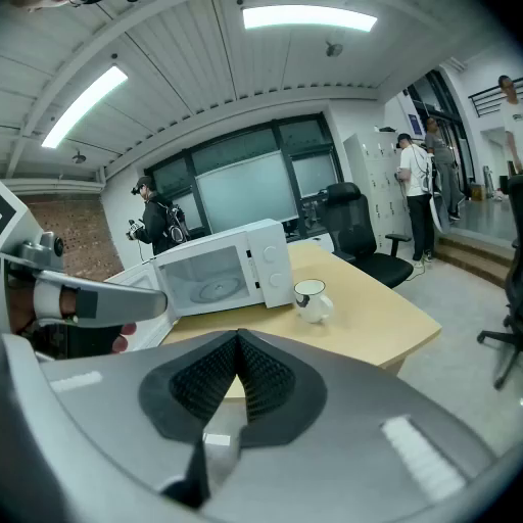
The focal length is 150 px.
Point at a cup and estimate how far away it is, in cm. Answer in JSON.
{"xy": [311, 301], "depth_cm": 32.0}
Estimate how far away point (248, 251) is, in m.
0.421
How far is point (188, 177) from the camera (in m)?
2.408
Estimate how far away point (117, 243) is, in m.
2.694
